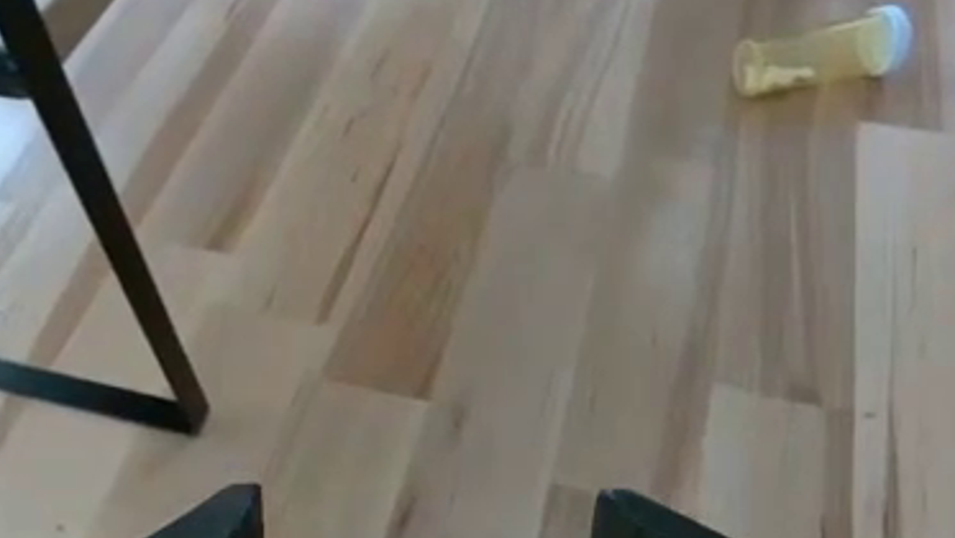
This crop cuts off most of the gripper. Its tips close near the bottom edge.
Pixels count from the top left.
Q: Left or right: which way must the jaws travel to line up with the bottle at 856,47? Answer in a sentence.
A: Horizontally, the bottle at 856,47 is offset from the gripper to the right.
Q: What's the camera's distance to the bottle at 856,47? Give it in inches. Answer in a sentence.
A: From where the picture was taken, the bottle at 856,47 is about 13.1 in away.
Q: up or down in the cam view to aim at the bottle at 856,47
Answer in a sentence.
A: For the jaws to point directly at the bottle at 856,47, the camera frame direction is up.
